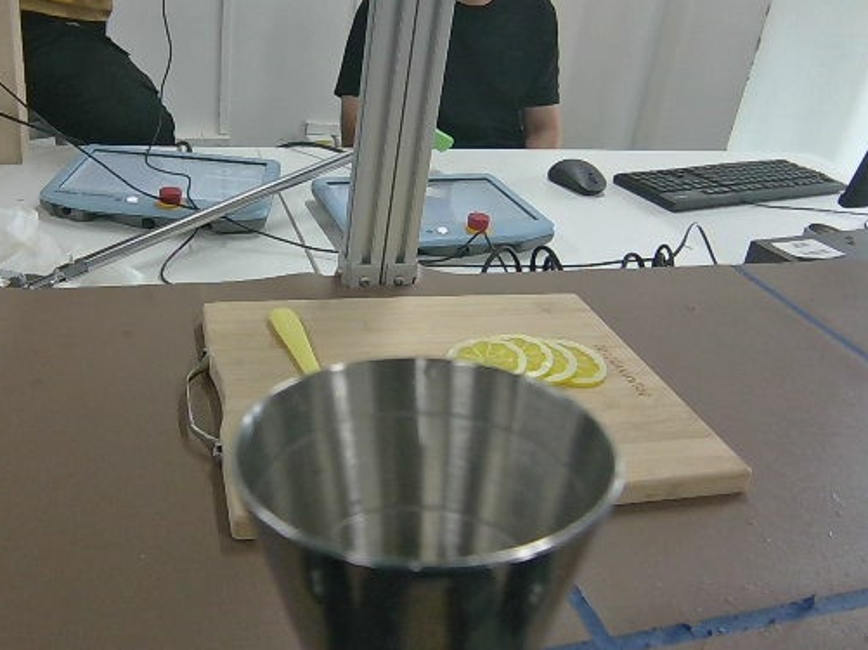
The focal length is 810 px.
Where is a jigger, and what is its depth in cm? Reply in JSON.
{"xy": [425, 498], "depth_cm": 14.1}
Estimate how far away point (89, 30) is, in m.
1.551
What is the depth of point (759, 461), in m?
0.549
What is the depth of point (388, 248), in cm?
70.2
